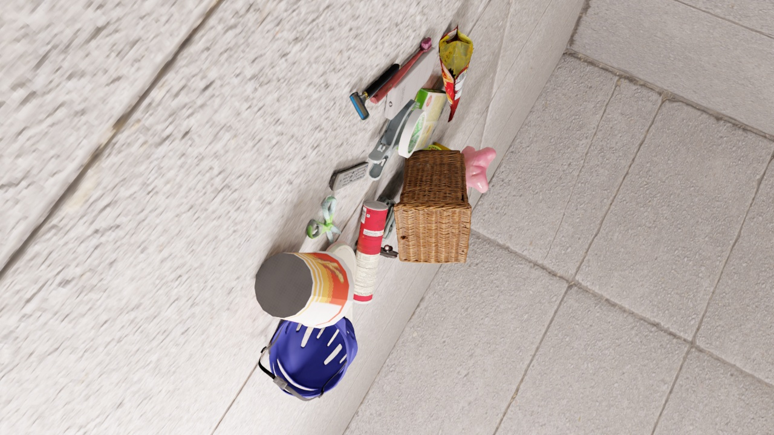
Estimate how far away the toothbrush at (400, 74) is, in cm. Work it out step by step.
Opposite edges: (431, 38), (371, 102)
Actual size across the line of sight ~ 14.5 cm
Size in the image = sqrt((431 - 371)**2 + (102 - 38)**2) = 88 px
Focal length ~ 550 px
Depth = focal length * actual size / size in the image = 550 * 14.5 / 88 = 90.6 cm
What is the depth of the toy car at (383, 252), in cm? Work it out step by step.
Opposite edges: (354, 244), (398, 254)
Actual size across the line of sight ~ 9.9 cm
Size in the image = sqrt((398 - 354)**2 + (254 - 244)**2) = 45 px
Depth = focal length * actual size / size in the image = 550 * 9.9 / 45 = 121.0 cm
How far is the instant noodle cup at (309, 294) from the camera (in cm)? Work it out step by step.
Opposite edges: (254, 288), (353, 288)
Actual size across the line of sight ~ 15.1 cm
Size in the image = 353 - 254 = 99 px
Depth = focal length * actual size / size in the image = 550 * 15.1 / 99 = 83.9 cm
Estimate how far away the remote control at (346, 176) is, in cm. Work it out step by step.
Opposite edges: (328, 184), (368, 165)
Actual size across the line of sight ~ 7.6 cm
Size in the image = sqrt((368 - 328)**2 + (184 - 165)**2) = 44 px
Depth = focal length * actual size / size in the image = 550 * 7.6 / 44 = 95.0 cm
